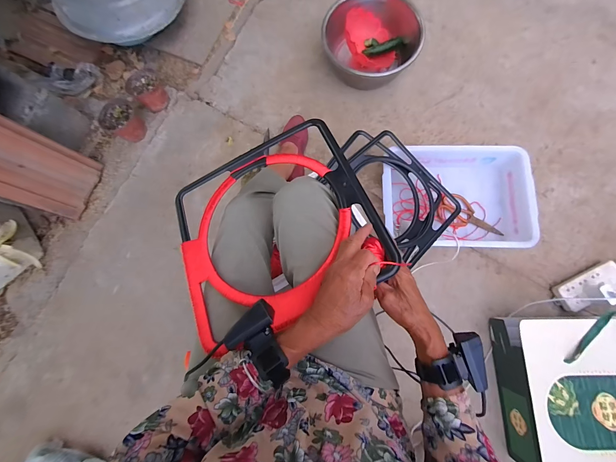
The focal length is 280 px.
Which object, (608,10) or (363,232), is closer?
(363,232)

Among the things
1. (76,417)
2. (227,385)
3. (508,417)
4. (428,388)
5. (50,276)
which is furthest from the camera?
(50,276)

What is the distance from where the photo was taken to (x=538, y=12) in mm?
1031

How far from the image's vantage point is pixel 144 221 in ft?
3.16

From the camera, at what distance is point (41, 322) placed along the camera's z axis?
912 mm

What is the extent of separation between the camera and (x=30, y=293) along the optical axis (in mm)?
975

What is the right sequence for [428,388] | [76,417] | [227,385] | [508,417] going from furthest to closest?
[76,417]
[508,417]
[428,388]
[227,385]

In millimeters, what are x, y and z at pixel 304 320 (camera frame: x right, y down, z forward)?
(-4, 114, 358)

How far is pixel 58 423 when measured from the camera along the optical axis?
87.0 cm

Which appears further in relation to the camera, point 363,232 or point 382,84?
point 382,84

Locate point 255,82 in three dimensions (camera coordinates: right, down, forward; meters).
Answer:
(-0.188, -0.536, 1.014)

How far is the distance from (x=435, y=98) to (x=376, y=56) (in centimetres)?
25.0

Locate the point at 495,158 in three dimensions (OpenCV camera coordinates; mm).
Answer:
(584, -226, 874)

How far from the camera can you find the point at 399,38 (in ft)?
3.18

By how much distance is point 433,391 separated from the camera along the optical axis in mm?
363

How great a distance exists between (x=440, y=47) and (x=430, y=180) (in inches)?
21.21

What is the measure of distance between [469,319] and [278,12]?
1255 mm

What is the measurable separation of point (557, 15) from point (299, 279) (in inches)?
54.80

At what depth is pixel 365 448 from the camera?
0.925ft

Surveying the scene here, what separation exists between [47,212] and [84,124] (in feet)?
1.12

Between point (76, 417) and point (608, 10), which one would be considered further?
point (608, 10)

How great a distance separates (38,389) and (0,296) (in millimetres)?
371

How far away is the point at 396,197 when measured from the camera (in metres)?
0.90
